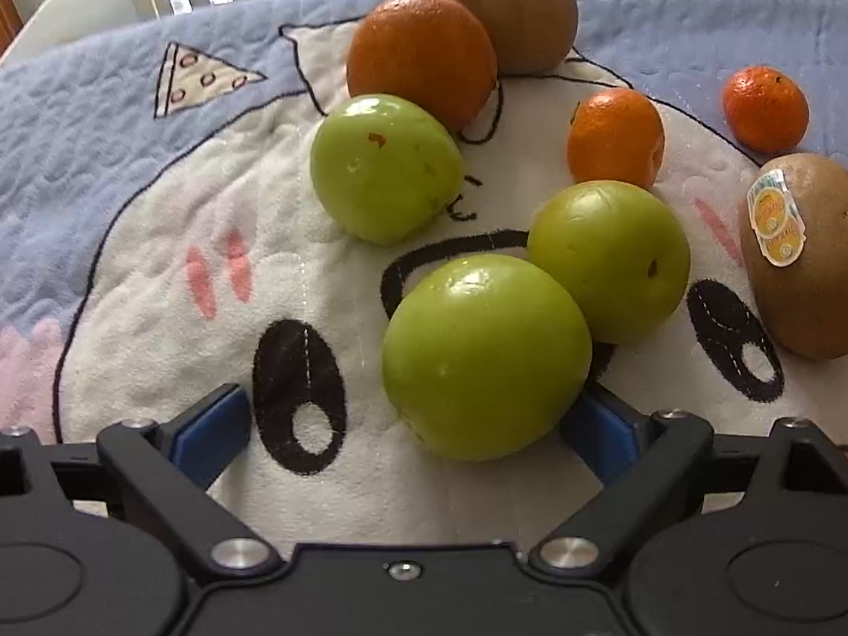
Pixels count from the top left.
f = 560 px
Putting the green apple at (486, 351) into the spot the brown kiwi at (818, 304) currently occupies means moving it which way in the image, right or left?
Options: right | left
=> right
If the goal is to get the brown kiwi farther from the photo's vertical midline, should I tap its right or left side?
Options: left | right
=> left
